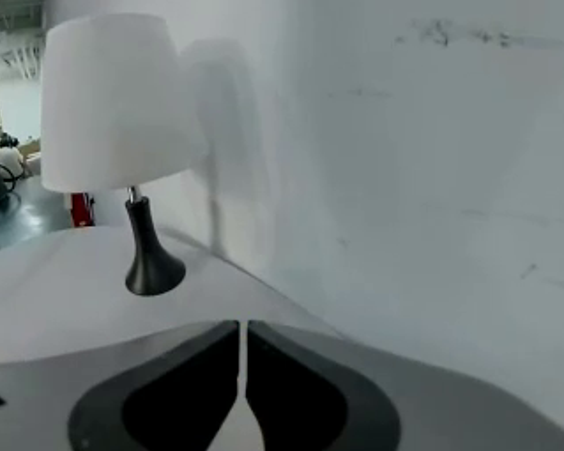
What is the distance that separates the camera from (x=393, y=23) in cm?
16.2

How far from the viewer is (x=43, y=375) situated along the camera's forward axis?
0.703 feet

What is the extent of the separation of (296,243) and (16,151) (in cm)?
447.3

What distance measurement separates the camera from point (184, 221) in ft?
1.73

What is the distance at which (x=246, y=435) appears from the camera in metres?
0.22

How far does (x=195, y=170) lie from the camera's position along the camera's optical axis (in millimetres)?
429

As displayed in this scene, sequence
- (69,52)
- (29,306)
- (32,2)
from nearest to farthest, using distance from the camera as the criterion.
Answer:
(69,52) → (29,306) → (32,2)

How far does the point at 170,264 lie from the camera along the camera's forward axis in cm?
39.3

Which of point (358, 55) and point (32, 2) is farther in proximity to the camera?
point (32, 2)

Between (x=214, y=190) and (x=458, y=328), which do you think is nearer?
(x=458, y=328)

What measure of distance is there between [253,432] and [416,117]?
0.988 feet

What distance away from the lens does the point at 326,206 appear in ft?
0.90

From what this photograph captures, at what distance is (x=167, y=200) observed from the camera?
559 mm

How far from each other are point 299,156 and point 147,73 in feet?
0.58

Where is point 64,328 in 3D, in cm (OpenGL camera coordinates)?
(-29.2, -15.2, -29.0)

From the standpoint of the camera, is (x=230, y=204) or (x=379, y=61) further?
(x=230, y=204)

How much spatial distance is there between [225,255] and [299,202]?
213mm

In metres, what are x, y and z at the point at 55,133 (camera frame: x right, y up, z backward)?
(-0.223, 0.086, -0.197)

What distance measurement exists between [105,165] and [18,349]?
11.48 inches

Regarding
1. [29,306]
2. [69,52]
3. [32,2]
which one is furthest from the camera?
[32,2]

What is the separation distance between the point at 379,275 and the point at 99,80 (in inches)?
12.81

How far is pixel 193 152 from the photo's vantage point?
0.27m

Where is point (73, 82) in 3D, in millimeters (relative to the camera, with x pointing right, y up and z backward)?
(-194, 131, -182)
